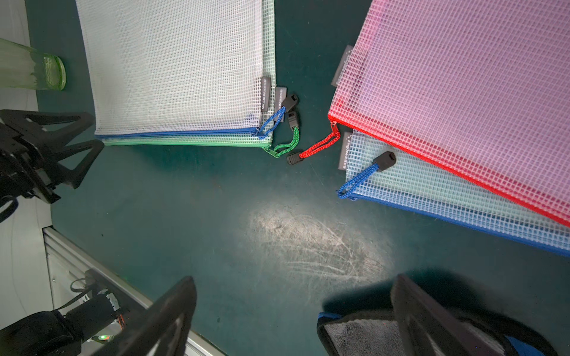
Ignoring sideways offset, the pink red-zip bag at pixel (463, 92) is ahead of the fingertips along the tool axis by 111 mm.
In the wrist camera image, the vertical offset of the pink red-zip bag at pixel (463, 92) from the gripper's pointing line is 73 mm up.
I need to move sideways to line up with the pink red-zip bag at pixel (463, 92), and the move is 137 mm right.
